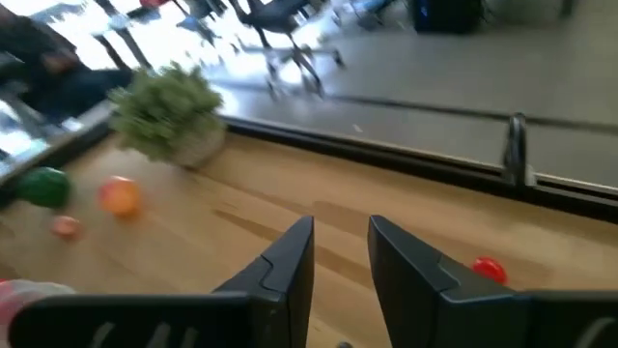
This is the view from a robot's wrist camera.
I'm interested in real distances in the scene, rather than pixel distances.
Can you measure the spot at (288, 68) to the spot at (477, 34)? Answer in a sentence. Measured point to point, the spot at (288, 68) and the spot at (477, 34) are 1.68 meters apart.
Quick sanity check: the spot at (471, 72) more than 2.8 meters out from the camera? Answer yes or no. No.
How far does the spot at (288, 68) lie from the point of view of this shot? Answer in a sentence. Measured from the camera, the spot at (288, 68) is 3.05 meters away.
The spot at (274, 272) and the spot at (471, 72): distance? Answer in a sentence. In the real scene, the spot at (274, 272) and the spot at (471, 72) are separated by 2.54 meters, point to point.
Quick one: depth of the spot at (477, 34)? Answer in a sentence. The depth of the spot at (477, 34) is 2.60 meters.
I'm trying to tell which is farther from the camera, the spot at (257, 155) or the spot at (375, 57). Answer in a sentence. For the spot at (257, 155) versus the spot at (375, 57), the deeper object is the spot at (375, 57).
